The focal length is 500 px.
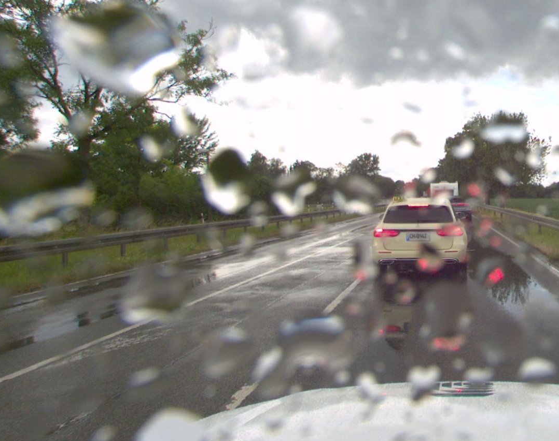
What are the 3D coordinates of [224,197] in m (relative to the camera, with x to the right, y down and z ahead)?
(-4.40, -2.21, 52.05)

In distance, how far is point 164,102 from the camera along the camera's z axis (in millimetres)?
23342

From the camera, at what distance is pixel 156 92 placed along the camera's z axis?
23.0 m

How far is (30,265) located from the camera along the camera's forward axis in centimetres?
1427

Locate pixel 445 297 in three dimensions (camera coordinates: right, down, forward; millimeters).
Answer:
(2895, 1371, 8526)

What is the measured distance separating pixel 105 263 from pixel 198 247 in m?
3.66

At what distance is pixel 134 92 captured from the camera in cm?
1924

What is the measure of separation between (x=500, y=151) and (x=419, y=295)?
44.4 m

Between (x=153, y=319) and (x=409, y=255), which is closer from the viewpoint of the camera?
(x=153, y=319)

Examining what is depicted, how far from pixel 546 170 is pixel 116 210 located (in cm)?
4102

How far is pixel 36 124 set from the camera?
110ft

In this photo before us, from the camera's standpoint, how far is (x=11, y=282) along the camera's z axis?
11.5 meters

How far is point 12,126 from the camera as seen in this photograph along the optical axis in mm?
30803

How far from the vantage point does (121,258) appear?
50.2ft

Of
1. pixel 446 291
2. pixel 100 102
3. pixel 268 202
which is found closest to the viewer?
pixel 446 291

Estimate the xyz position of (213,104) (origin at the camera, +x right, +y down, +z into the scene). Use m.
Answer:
(-2.53, -5.10, 24.07)

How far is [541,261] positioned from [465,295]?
9.87 feet

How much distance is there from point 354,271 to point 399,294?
1.79m

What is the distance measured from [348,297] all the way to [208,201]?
43.7m

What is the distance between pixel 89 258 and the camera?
15.6 metres

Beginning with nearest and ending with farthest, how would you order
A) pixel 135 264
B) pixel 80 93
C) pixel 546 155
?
pixel 135 264 → pixel 80 93 → pixel 546 155

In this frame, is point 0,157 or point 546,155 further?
point 546,155

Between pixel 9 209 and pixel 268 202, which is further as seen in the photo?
pixel 268 202
